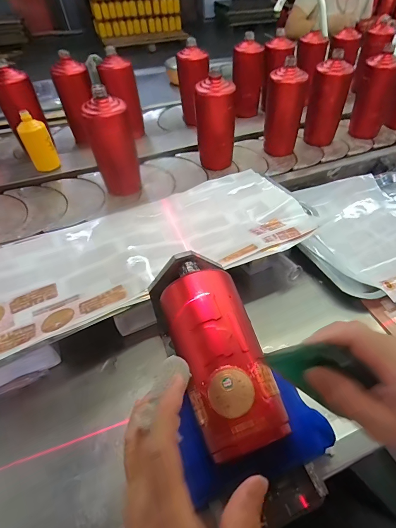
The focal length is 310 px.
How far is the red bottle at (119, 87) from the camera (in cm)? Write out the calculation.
Opposite edges: (101, 61), (144, 135)
Actual size: about 20.7 cm
Apparent size = sqrt((144 - 101)^2 + (135 - 61)^2) = 86 px
Depth = focal length * actual size / apparent size = 310 * 20.7 / 86 = 74.6 cm
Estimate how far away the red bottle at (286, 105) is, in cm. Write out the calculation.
Opposite edges: (291, 54), (282, 157)
Actual size: about 23.9 cm
Apparent size = sqrt((291 - 282)^2 + (157 - 54)^2) = 103 px
Depth = focal length * actual size / apparent size = 310 * 23.9 / 103 = 71.9 cm
